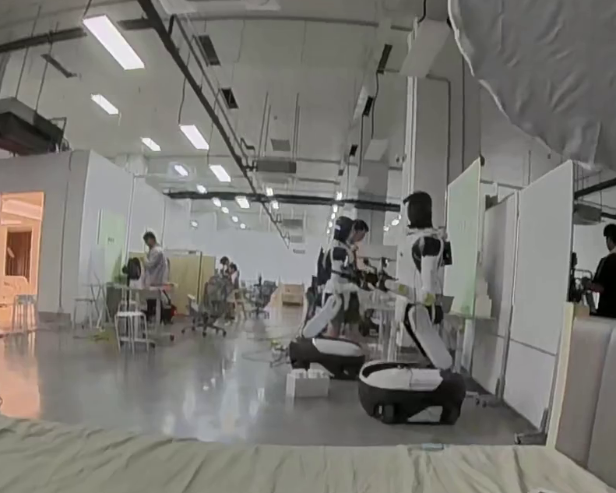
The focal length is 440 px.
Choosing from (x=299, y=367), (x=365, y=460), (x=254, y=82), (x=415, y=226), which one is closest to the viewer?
(x=365, y=460)

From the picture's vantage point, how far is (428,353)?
2.837 meters

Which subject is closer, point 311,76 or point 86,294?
point 86,294

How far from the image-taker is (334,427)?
8.441 ft

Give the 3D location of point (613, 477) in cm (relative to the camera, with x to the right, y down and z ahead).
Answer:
(63.7, 43.4, 67.4)

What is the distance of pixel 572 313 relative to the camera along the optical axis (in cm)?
97.5

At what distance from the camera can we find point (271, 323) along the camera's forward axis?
664.8cm

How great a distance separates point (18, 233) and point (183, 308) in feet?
10.567

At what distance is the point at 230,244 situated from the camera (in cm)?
727.2

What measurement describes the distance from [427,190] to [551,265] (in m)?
3.512

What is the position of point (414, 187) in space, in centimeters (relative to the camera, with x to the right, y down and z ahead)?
(145.8, -85.1, 604.0)

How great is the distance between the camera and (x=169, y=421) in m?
2.566

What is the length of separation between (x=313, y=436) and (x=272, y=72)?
6291 millimetres

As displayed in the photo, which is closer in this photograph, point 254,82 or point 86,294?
point 86,294

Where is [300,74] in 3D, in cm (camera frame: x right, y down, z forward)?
(-12.8, -289.2, 714.9)

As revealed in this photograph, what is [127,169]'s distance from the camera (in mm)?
7720

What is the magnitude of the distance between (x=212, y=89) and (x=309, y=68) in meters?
1.563

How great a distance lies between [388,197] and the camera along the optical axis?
7465mm

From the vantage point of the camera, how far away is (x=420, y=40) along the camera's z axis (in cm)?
421.9

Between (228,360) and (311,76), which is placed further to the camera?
(311,76)

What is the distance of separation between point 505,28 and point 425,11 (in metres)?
3.497

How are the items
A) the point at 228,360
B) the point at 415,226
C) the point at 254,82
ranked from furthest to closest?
the point at 254,82 > the point at 228,360 > the point at 415,226

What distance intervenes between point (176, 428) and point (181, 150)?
20.670 ft
